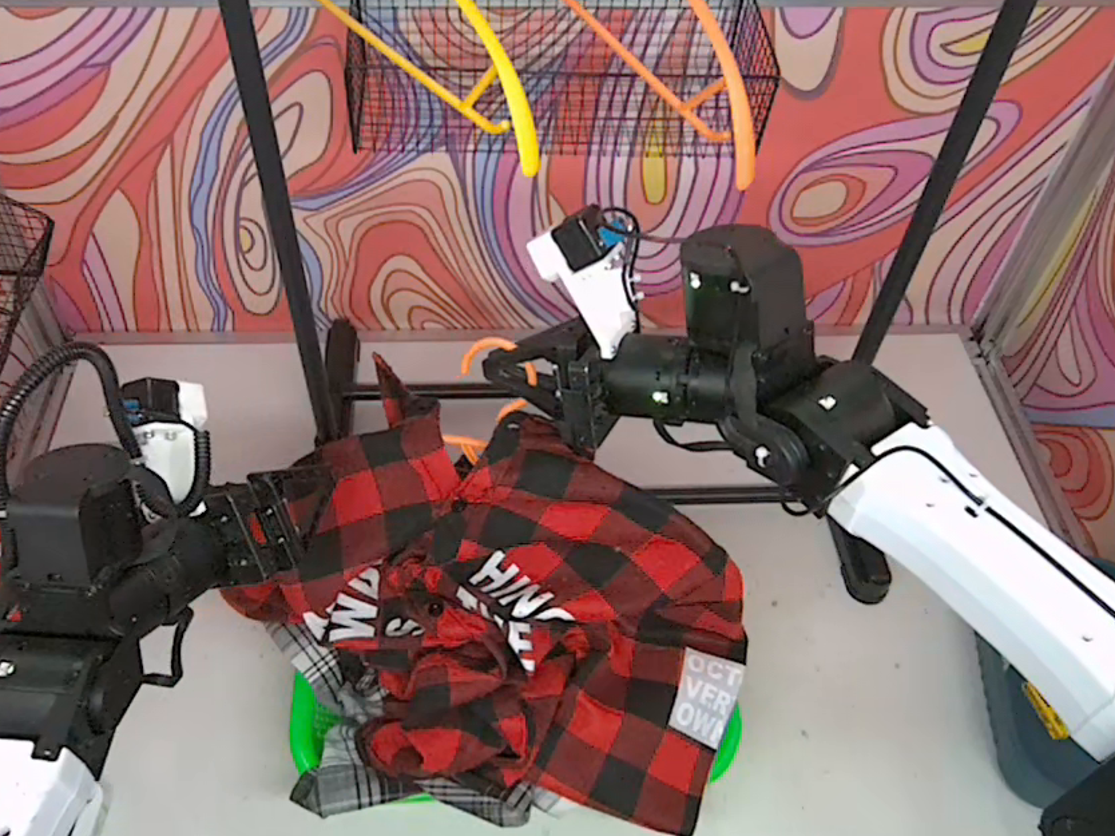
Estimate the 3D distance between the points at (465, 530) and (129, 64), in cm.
60.6
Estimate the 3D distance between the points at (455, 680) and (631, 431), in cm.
23.8
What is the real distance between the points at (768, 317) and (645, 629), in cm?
34.1
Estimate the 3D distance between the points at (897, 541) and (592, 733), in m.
0.313
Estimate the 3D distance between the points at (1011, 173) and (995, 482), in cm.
34.6
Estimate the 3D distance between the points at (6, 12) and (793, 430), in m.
0.843
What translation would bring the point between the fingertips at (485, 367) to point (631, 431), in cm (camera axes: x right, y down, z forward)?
9.9, 4.6, -4.6
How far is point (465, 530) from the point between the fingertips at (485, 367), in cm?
13.4
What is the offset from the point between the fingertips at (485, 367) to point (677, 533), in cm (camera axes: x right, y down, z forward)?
14.0, 12.1, 0.7
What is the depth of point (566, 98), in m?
1.031
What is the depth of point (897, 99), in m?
1.036
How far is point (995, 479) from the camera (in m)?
1.100
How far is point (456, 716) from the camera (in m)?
0.735
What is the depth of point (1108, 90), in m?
0.998
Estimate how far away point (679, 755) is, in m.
0.773
